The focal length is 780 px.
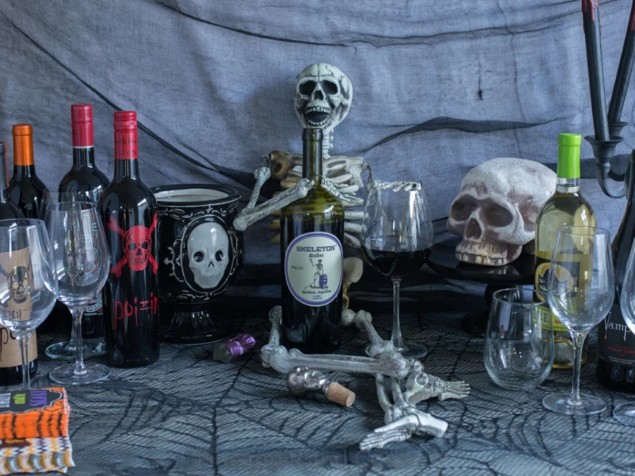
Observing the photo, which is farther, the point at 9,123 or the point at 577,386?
the point at 9,123

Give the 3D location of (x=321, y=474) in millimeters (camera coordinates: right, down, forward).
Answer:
(4, 242, 802)

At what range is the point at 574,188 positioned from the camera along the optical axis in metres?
1.09

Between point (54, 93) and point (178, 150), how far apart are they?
0.23m

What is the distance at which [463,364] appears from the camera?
3.64 ft

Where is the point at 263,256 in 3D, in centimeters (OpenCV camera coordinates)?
(-10, 3, 142)

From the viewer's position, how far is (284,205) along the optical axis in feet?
3.68

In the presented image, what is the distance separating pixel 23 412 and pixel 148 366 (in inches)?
10.9

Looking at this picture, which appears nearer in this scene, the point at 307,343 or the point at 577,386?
the point at 577,386

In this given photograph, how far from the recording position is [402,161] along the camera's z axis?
1400mm

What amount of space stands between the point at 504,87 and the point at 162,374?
0.76m

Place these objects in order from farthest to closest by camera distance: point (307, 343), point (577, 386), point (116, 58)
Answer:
point (116, 58) → point (307, 343) → point (577, 386)

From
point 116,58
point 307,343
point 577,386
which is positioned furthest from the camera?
point 116,58

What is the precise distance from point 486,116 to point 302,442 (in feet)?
2.45

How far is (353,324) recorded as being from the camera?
1.26 meters

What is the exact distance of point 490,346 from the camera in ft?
3.27

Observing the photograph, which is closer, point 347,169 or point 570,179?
point 570,179

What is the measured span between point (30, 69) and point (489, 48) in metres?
0.79

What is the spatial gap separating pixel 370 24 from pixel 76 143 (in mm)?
533

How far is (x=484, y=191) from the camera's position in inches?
47.6

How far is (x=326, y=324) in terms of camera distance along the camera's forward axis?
1127 mm

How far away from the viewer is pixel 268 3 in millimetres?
1330

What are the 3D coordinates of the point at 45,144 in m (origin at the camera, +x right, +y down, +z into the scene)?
(-0.47, -0.16, 1.36)
